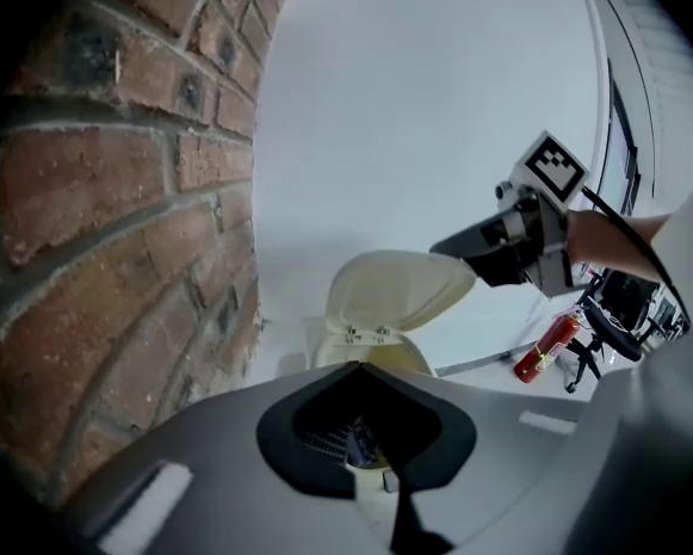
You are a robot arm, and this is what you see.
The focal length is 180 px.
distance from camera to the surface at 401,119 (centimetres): 23.3
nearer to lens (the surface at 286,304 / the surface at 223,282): surface at 223,282
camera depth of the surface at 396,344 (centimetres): 35.0
